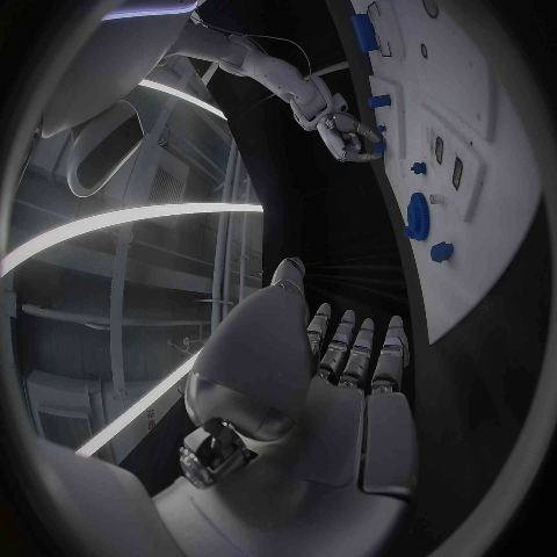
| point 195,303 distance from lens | 2206 mm |
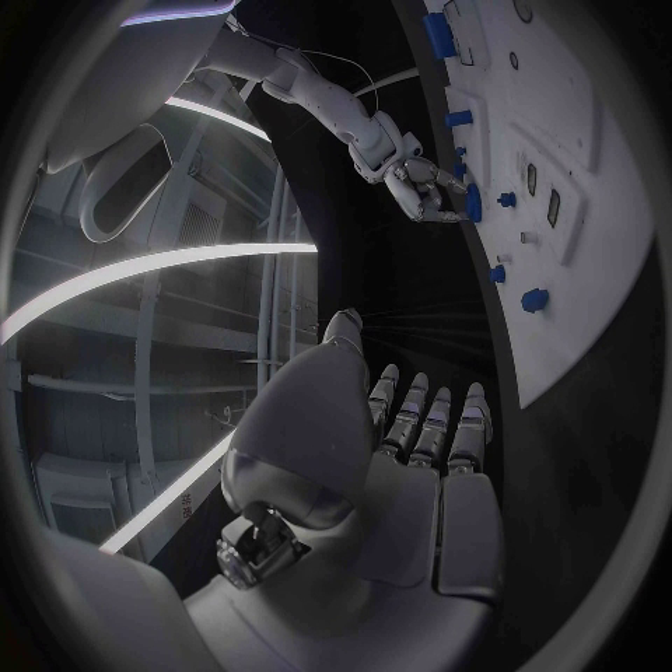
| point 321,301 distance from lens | 1674 mm |
